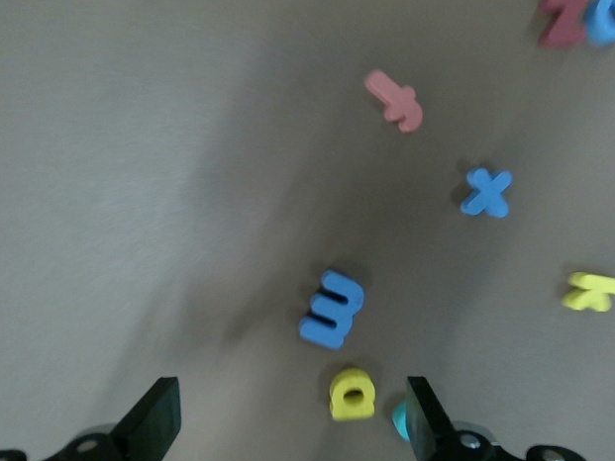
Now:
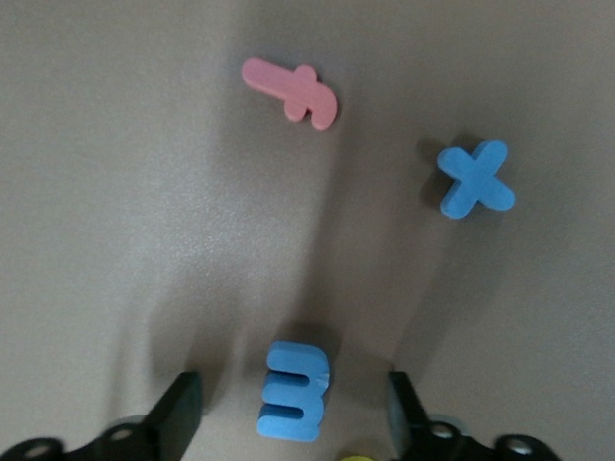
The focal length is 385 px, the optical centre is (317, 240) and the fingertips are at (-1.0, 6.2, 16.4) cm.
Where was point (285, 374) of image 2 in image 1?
[330, 295]
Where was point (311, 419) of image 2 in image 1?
[340, 331]
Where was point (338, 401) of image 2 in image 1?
[359, 323]
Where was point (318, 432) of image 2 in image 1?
[342, 342]
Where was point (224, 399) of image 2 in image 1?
[276, 307]
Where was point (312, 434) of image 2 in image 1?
[338, 343]
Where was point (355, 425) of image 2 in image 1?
[364, 345]
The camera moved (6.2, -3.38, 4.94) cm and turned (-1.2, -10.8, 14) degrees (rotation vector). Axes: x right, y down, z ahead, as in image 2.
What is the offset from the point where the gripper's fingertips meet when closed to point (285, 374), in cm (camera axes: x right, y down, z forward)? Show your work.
In image 1: (330, 295)
Lens distortion: small
Without the rotation = (330, 295) rotated by (1.2, 10.8, -14) degrees = (416, 274)
Shift in x = 416 - 285 = 131 px
Pixels from centre = 416 - 317 = 99 px
Depth = (focal length * move right - pixels from centre * move ahead) / shift = (385 * 6.2 - 99 * 4.94) / 131 = (2387 - 489.06) / 131 = 1897.94 / 131 = 14.5 cm
Right of the camera = (x - centre x) * depth / focal length = (285 - 317) * 14.5 / 385 = -1.2 cm
Down from the camera = (y - centre y) * depth / focal length = (374 - 240) * 14.5 / 385 = 5.0 cm
Offset = (right, down, depth) - fingertips = (-1.2, 5.0, 14.5) - (-1.0, 6.2, 16.4) = (-0.2, -1.2, -1.9) cm
Would closing now pinch that exact spot? maybe
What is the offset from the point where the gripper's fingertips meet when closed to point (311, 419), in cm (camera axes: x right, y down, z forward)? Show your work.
In image 1: (340, 331)
Lens distortion: small
Without the rotation = (340, 331) rotated by (1.2, 10.8, -14) degrees = (435, 308)
Shift in x = 435 - 311 = 124 px
Pixels from centre = 435 - 317 = 118 px
Depth = (focal length * move right - pixels from centre * move ahead) / shift = (385 * 6.2 - 118 * 4.94) / 124 = (2387 - 582.92) / 124 = 1804.08 / 124 = 14.5 cm
Right of the camera = (x - centre x) * depth / focal length = (311 - 317) * 14.5 / 385 = -0.2 cm
Down from the camera = (y - centre y) * depth / focal length = (419 - 240) * 14.5 / 385 = 6.7 cm
Offset = (right, down, depth) - fingertips = (-0.2, 6.7, 14.5) - (-1.0, 6.2, 16.4) = (0.8, 0.5, -1.9) cm
Would closing now pinch that exact spot? yes
